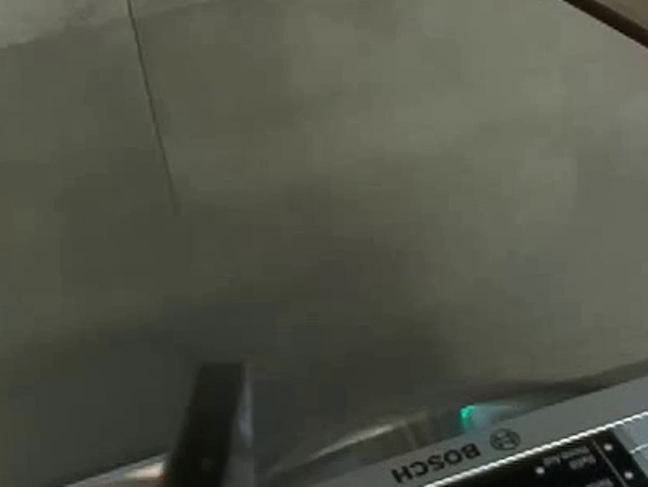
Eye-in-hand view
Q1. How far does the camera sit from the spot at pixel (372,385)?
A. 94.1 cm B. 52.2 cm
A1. B

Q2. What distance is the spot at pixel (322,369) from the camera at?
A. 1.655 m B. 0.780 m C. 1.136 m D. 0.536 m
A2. D

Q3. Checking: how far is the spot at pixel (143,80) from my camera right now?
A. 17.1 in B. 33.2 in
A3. B

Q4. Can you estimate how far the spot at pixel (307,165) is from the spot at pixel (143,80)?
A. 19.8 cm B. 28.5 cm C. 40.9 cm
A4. A

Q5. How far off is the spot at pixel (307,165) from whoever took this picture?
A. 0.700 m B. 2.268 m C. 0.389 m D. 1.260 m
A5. A

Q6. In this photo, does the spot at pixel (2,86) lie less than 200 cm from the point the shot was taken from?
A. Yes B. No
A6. A

